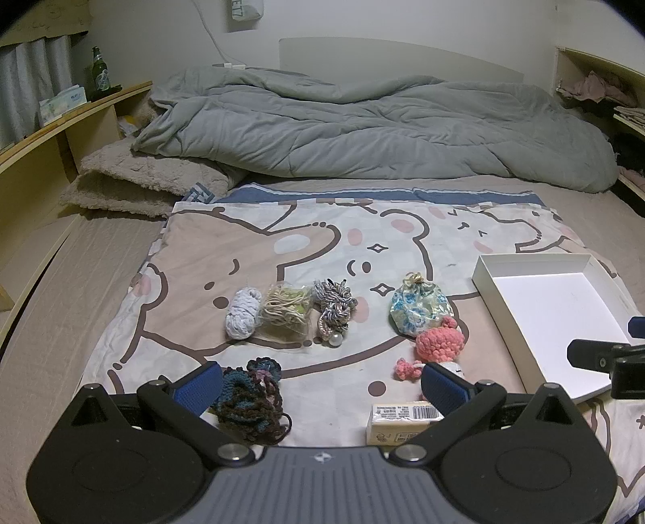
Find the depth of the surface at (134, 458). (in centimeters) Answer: Looks like 5.0 cm.
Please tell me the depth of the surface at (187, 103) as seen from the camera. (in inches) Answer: The camera is 23.1 in from the surface at (187, 103).
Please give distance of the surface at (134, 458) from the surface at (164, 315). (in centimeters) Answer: Approximately 42.9 cm.
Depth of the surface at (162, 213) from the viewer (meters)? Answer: I'd estimate 0.647 m.
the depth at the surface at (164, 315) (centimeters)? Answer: 42.7 cm or so.
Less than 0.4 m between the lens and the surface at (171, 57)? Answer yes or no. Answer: no
